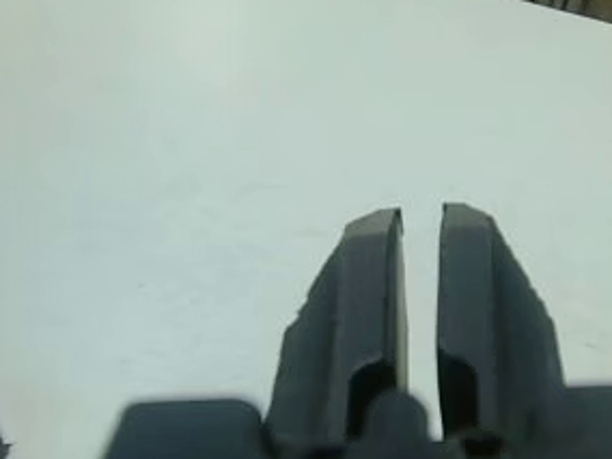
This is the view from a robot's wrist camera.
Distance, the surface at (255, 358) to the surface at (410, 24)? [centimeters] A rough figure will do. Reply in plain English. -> From the surface at (255, 358) to the surface at (410, 24) it is 37cm.
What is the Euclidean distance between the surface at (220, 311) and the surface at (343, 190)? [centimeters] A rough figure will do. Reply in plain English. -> The actual distance between the surface at (220, 311) and the surface at (343, 190) is close to 10cm.
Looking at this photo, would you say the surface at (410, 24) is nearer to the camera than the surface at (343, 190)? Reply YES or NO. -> NO
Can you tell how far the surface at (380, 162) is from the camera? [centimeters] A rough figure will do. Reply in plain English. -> From where the picture was taken, the surface at (380, 162) is about 35cm away.
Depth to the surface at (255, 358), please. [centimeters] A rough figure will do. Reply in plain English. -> The distance from the camera to the surface at (255, 358) is 23cm.
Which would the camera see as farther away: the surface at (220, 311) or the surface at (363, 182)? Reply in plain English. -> Of the surface at (220, 311) and the surface at (363, 182), the more remote from the camera is the surface at (363, 182).
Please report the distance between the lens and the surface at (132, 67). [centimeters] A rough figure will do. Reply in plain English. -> The camera is separated from the surface at (132, 67) by 41cm.
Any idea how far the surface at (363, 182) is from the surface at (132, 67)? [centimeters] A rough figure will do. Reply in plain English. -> The 3D distance between the surface at (363, 182) and the surface at (132, 67) comes to 17cm.
